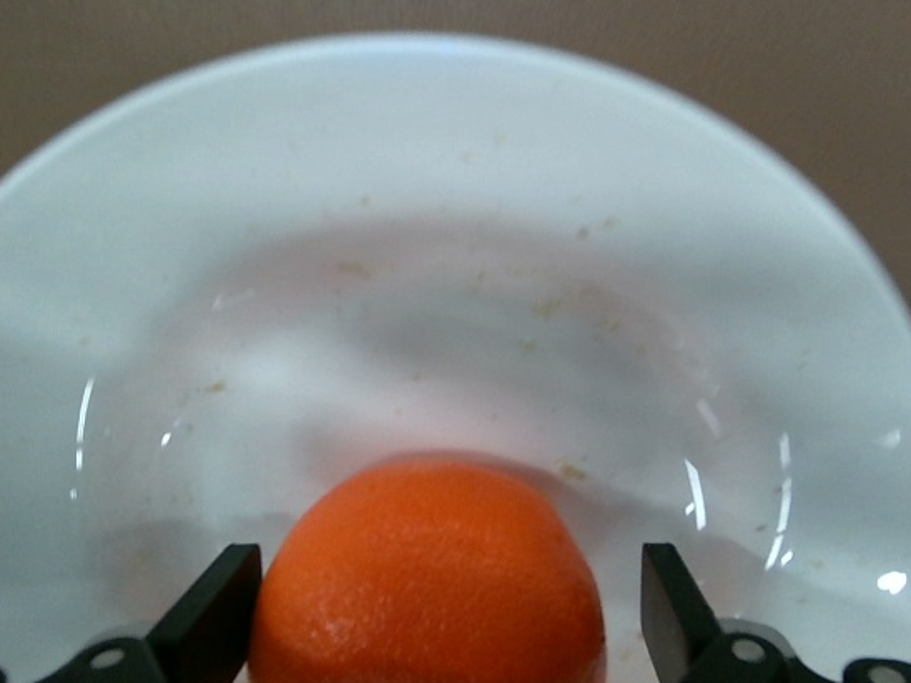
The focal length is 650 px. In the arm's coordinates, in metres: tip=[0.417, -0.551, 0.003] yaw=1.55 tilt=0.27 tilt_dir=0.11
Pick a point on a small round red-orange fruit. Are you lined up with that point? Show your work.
Small round red-orange fruit: pixel (428, 580)
Going straight down, the gripper lands at: (453, 552)
Offset right in the picture ≈ -0.003 m
Offset up in the picture ≈ 0.028 m (as if seen from straight overhead; perspective puts the point's pixel below the landing spot)
Picture right, in the arm's axes = (cos(yaw), sin(yaw)) = (cos(1.55), sin(1.55)) = (0.021, 1.000)
Picture up, in the arm's axes = (-sin(yaw), cos(yaw)) = (-1.000, 0.021)
Move = offset right × picture right + offset up × picture up = -0.003 × (0.021, 1.000) + 0.028 × (-1.000, 0.021) = (-0.028, -0.002) m
New position = tip + move = (0.417, -0.551) + (-0.028, -0.002) = (0.389, -0.553) m
Distance to move = √((-0.028)² + (-0.002)²) = 0.028 m
Lined up (within 0.02 m)? 0.028 ≥ 0.02, so no
